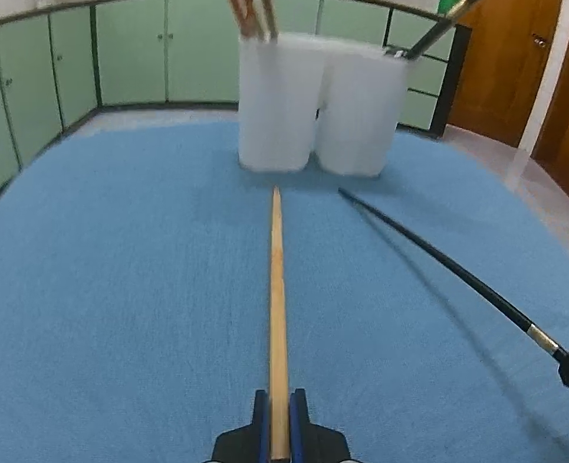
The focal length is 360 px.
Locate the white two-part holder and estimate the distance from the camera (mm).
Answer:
(313, 105), 298 mm

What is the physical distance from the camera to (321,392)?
0.158m

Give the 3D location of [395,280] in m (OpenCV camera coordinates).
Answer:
(0.073, 0.030, 0.228)

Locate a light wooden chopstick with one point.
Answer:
[276,306]

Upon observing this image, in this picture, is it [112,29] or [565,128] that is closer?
[112,29]

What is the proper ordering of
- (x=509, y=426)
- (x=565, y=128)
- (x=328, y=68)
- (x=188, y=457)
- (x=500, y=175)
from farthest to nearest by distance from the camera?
(x=565, y=128) → (x=500, y=175) → (x=328, y=68) → (x=509, y=426) → (x=188, y=457)

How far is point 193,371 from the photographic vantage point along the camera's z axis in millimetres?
160

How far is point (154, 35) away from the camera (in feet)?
5.788

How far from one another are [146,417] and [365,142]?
0.279 m

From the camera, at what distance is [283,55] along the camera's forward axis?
0.852 feet

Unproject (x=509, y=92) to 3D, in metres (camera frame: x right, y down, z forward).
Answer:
(1.668, -1.145, 2.224)

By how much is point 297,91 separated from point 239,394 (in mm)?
232

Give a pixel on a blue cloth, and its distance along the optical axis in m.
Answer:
(72,289), 0.195 m

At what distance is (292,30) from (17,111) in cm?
138.9

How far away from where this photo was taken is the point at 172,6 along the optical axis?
65.48 inches

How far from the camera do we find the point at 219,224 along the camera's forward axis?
10.12 inches

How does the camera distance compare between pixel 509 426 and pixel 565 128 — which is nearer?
pixel 509 426

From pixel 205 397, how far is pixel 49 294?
4.88 inches

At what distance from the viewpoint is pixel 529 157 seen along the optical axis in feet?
7.732

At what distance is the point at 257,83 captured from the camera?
0.276 meters
